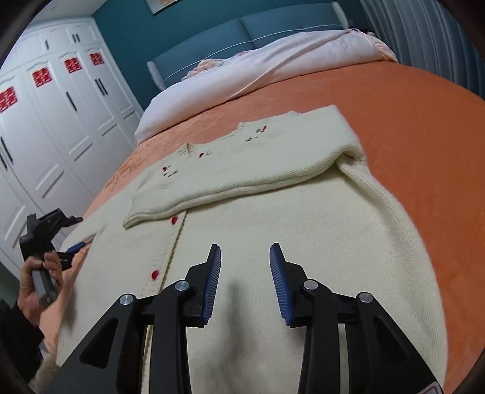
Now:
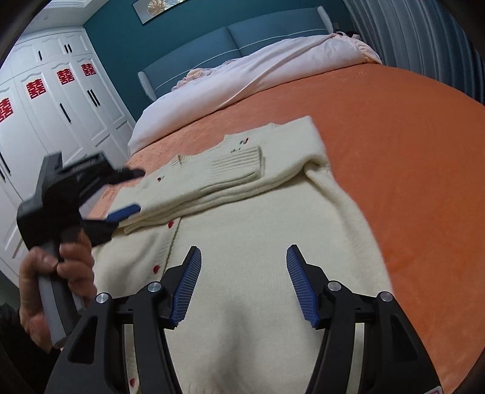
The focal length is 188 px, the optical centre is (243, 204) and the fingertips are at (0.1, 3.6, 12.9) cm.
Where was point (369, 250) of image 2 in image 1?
[418, 255]
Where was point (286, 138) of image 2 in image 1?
[311, 127]
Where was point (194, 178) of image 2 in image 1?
[204, 169]
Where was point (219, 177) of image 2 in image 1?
[234, 168]
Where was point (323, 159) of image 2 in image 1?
[359, 151]
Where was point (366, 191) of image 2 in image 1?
[405, 191]
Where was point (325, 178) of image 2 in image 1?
[362, 174]
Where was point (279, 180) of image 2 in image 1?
[308, 174]
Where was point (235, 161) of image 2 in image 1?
[253, 151]
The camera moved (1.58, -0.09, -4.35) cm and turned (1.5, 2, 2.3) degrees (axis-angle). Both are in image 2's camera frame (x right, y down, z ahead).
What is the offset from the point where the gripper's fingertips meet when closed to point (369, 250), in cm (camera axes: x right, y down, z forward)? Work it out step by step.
Same point in image 1: (418, 255)
Lens distortion: too large to triangulate
Estimated depth ≈ 13.1 cm
Right of the camera ≈ 10.7 cm
Down from the camera ≈ 3.9 cm
Offset = (right, down, depth) - fingertips = (10.7, 3.9, 13.1) - (0.1, 3.6, 12.9) = (10.6, 0.3, 0.2) cm
Would the fingertips close on that exact spot? no
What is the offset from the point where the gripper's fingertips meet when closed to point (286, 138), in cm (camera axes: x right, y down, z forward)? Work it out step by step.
Same point in image 1: (311, 127)
Lens distortion: too large to triangulate
Estimated depth ≈ 29.7 cm
Right of the camera ≈ 7.2 cm
Down from the camera ≈ -11.0 cm
Offset = (right, down, depth) - fingertips = (7.2, -11.0, 29.7) - (0.1, 3.6, 12.9) = (7.1, -14.6, 16.8) cm
Would the fingertips close on that exact spot? no
